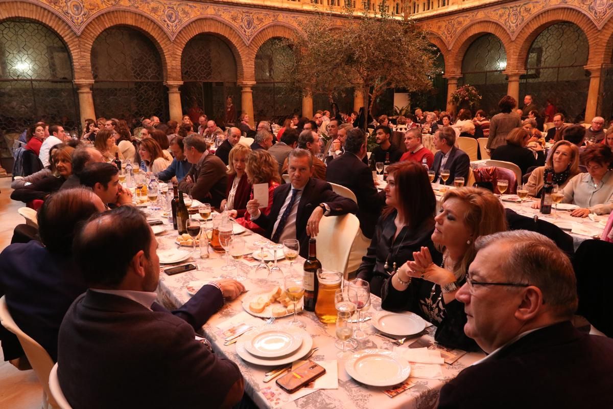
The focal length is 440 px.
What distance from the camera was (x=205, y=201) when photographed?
15.8 feet

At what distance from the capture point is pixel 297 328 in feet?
5.92

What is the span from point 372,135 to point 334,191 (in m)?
3.25

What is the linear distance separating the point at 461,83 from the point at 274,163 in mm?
13595

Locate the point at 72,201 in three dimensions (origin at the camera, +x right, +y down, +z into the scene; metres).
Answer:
(-1.08, -0.01, 2.04)

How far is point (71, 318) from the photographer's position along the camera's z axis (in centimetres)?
142

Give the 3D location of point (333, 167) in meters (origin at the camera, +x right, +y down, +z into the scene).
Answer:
(0.27, -0.37, 4.47)

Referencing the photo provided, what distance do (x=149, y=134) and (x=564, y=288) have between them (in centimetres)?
657

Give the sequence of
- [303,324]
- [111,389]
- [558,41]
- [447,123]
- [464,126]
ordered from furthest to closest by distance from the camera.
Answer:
[558,41] > [447,123] > [464,126] > [303,324] > [111,389]

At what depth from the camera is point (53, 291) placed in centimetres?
190

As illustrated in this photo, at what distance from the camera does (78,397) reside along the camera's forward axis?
1313 mm

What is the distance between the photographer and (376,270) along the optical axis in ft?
8.50

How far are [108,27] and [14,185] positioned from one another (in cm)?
775

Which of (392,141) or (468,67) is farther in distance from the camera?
(468,67)

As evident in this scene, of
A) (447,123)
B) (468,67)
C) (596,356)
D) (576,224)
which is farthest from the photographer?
(468,67)

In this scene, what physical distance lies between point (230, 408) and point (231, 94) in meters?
12.9

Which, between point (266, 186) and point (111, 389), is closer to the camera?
point (111, 389)

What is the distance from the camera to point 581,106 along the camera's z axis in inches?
501

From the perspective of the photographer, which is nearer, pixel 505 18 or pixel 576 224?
pixel 576 224

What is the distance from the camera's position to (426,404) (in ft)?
4.79

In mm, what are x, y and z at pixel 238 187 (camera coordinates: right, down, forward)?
(-634, -156, 4133)

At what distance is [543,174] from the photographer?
4.38m

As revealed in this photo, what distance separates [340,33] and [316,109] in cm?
860
